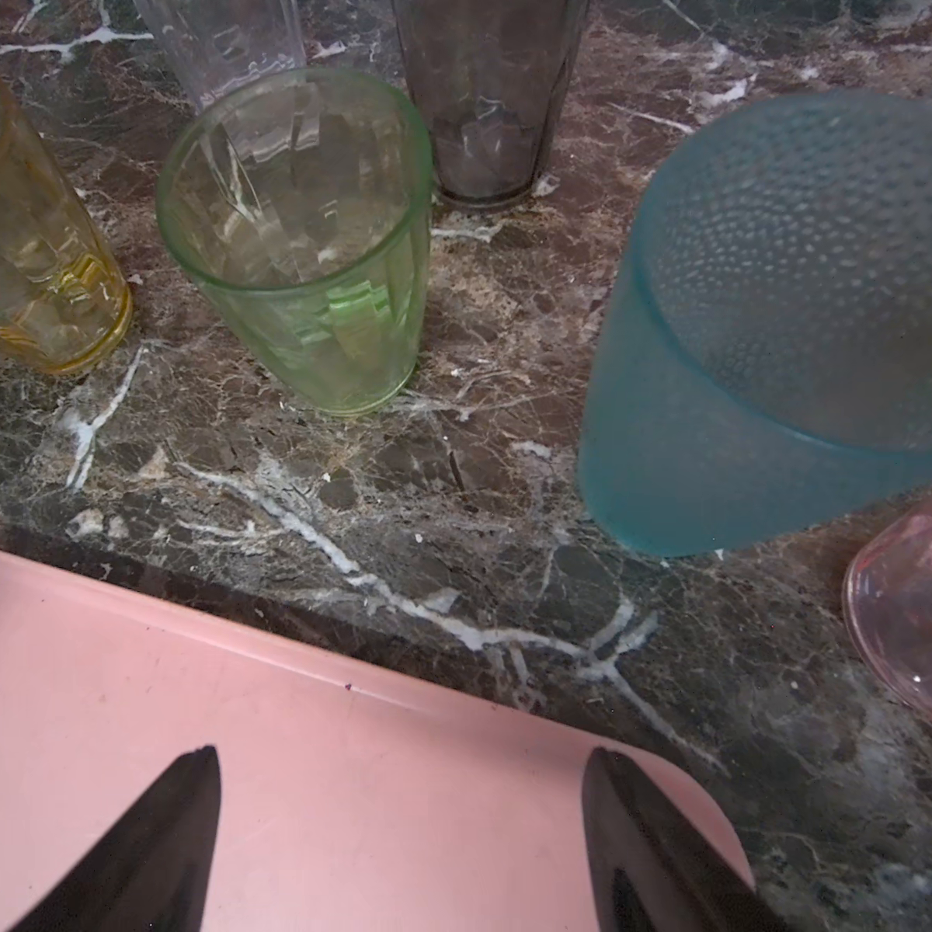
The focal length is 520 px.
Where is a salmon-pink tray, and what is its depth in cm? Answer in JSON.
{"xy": [400, 794], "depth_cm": 17.7}
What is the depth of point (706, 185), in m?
0.122
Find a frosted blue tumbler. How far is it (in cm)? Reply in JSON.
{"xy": [866, 305], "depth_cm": 13.4}
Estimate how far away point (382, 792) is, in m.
0.177
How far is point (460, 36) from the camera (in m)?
0.186
